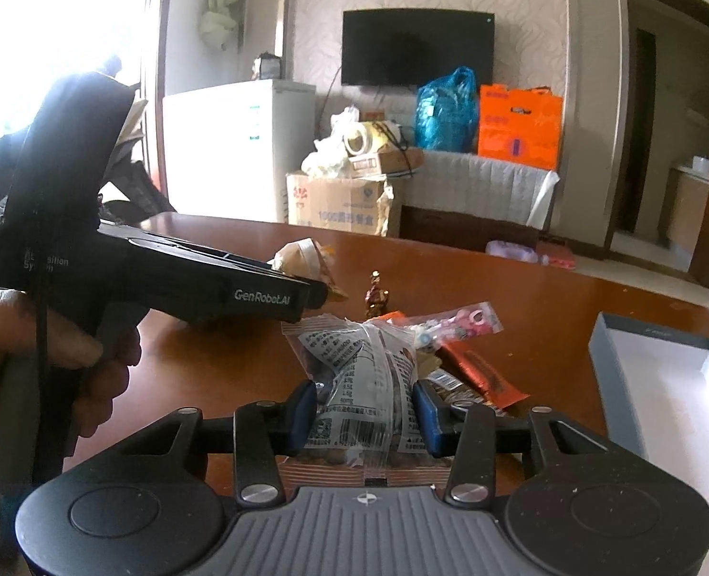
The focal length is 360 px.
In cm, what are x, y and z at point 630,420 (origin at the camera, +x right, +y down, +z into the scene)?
(19.7, 9.2, 18.3)

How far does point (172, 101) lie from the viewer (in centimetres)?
188.3

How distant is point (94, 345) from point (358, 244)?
0.496m

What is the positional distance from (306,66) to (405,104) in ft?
2.632

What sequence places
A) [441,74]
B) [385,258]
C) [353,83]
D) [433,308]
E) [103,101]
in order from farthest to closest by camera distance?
[353,83], [441,74], [385,258], [433,308], [103,101]

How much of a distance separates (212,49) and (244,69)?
1.070 feet

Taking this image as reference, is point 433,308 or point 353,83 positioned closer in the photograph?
point 433,308

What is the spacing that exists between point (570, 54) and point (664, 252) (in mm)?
1981

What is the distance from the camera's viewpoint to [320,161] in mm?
1697

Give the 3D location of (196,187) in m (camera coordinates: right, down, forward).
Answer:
(-1.045, -0.667, 2.113)

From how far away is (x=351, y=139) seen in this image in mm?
1604

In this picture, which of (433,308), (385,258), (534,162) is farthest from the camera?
(534,162)

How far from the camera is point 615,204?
69.96 inches

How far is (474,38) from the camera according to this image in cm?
167.7

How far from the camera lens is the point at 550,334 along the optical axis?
352mm

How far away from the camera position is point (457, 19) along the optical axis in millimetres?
1655

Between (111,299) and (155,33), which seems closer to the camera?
(111,299)

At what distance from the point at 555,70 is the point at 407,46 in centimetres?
94.4

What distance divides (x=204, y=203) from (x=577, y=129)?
2.425 meters

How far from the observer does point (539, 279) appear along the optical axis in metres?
0.482

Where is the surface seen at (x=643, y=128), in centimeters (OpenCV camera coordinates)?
(281.4, -162.3, 233.7)

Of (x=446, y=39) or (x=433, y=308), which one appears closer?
(x=433, y=308)

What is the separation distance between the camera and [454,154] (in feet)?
5.628
